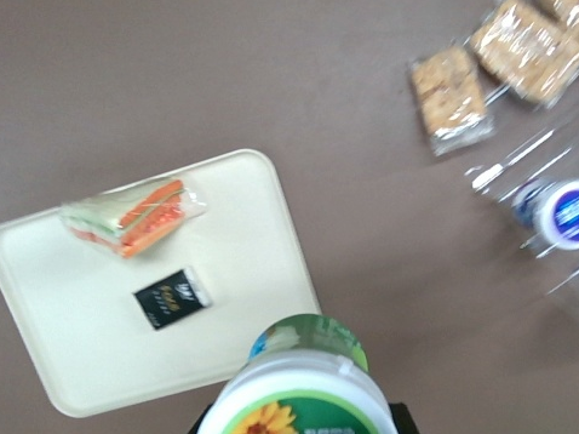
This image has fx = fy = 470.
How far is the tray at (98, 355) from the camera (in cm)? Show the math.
Real size ≈ 38.4 cm
Edges: (19, 330), (298, 244)
Apparent size = √((298 - 19)² + (330 - 244)²) = 292 px
Distance from the camera = focal length × real size / apparent size = 470 × 38.4 / 292 = 61.8 cm
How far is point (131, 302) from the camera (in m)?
0.588
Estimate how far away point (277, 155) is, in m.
0.547
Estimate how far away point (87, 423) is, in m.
0.627
